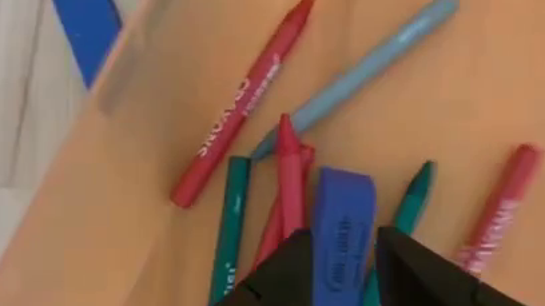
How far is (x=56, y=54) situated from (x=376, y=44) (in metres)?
0.12

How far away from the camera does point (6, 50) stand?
174 millimetres

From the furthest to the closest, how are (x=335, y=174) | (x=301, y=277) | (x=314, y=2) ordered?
1. (x=314, y=2)
2. (x=335, y=174)
3. (x=301, y=277)

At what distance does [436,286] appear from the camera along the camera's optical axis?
7.0 cm

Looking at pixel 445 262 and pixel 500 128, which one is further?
pixel 500 128

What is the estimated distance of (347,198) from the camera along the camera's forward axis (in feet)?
0.44

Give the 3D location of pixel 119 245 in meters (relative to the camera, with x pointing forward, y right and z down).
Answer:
(0.138, -0.048, 0.029)

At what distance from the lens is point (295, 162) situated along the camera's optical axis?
139mm

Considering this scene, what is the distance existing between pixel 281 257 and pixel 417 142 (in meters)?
0.09

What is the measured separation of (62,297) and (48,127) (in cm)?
7.2

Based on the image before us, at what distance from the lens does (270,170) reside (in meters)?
0.15

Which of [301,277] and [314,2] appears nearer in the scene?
[301,277]

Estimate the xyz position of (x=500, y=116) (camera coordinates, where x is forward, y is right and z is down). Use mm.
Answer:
(147, 80, -13)

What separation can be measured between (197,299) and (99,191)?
57 mm

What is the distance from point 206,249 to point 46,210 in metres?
0.06

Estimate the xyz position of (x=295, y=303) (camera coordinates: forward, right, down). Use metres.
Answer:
(0.068, 0.004, 0.024)

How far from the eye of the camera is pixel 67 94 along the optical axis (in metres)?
0.17

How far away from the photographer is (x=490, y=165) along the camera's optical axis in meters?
0.15

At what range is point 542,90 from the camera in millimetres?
145

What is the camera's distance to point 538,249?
141 mm

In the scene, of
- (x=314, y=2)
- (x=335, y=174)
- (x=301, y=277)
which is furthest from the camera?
(x=314, y=2)

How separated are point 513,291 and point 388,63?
0.296ft

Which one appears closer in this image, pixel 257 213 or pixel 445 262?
pixel 445 262
